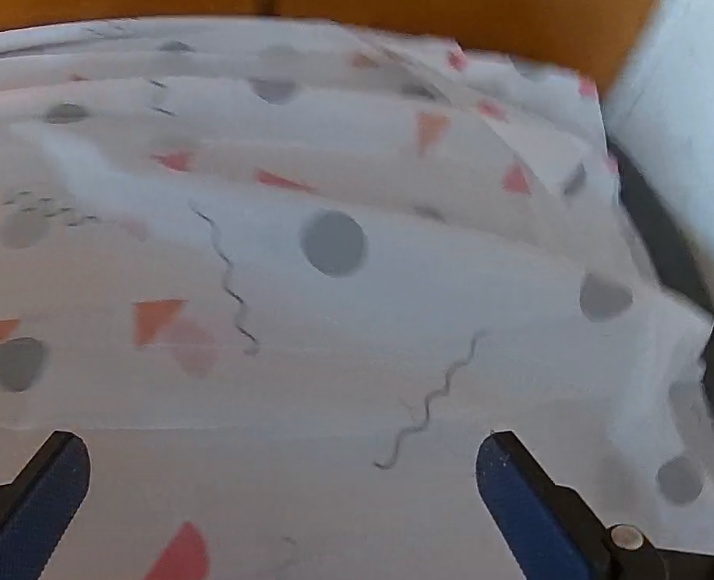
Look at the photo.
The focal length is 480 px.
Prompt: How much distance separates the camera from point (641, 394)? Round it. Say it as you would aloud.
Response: Twenty-one centimetres

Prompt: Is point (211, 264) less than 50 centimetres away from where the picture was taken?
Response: Yes

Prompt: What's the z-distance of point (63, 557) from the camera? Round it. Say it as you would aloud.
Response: Fourteen centimetres

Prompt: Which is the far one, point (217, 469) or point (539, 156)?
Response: Point (539, 156)

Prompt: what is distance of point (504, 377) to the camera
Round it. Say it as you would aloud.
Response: Twenty-three centimetres

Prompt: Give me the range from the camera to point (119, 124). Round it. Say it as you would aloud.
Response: Twenty-five centimetres

